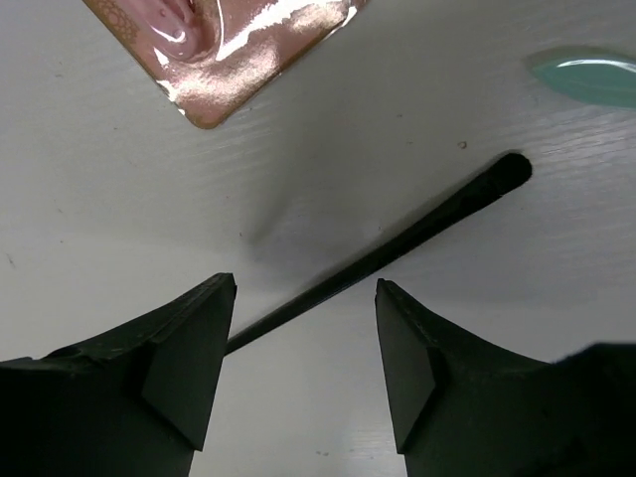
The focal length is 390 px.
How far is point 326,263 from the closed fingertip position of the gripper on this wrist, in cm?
2.0

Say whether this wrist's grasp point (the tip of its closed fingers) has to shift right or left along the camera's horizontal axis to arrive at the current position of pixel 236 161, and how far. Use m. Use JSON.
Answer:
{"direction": "left", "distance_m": 0.024}

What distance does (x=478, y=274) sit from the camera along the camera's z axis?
0.158 m

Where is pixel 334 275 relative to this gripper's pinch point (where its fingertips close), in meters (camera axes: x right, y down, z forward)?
(0.013, -0.002, 0.018)

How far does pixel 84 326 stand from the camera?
214 mm

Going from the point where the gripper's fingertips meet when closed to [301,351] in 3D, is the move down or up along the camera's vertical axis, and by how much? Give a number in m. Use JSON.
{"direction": "down", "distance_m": 0.040}

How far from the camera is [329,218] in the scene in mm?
152

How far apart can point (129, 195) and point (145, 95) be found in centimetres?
4.4

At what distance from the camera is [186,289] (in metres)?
0.186

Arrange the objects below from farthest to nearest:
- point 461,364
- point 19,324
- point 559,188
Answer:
point 19,324 → point 559,188 → point 461,364

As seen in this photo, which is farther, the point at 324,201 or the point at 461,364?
the point at 324,201

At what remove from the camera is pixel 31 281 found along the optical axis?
19.7 centimetres

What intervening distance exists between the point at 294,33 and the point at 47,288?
0.179 metres

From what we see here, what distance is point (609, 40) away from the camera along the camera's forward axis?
106 millimetres

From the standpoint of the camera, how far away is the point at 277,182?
0.145 meters

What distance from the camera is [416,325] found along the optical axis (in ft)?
0.312

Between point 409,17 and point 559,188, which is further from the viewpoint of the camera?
point 559,188

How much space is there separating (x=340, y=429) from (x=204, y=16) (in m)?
0.229

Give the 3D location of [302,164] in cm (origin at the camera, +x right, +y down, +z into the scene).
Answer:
(-0.6, -2.8, 14.0)

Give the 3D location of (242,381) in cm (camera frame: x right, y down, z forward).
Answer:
(-4.3, 8.0, 22.5)

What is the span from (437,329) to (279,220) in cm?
8.2

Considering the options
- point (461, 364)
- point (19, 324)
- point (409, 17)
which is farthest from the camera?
point (19, 324)

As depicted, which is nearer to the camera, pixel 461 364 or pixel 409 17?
pixel 461 364

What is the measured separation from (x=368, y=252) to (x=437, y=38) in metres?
0.080

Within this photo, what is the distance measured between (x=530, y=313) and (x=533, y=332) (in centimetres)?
1.3

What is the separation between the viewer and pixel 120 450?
7.0 centimetres

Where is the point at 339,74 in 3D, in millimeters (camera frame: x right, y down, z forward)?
(7, -52, 120)
